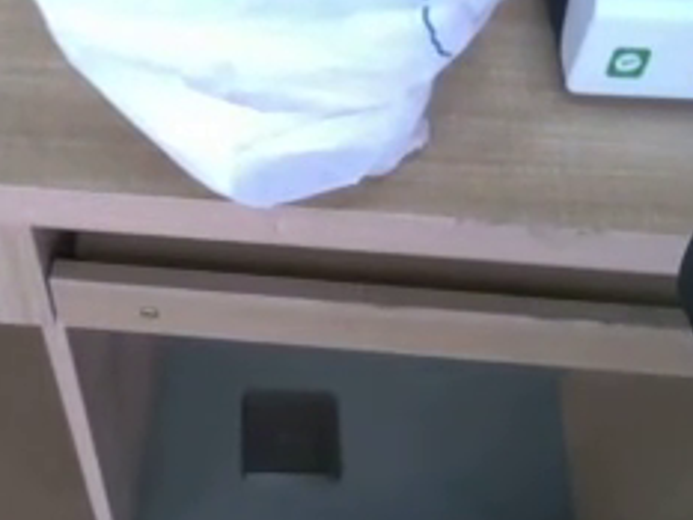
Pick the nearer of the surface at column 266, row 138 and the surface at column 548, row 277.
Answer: the surface at column 266, row 138
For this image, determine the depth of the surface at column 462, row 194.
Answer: 471 mm
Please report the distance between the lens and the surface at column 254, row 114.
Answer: 428 mm
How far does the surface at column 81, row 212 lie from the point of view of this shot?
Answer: 452 mm
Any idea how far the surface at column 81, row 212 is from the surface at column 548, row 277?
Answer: 263 mm
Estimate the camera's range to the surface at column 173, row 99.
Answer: 422 mm
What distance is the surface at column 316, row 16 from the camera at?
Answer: 419 mm
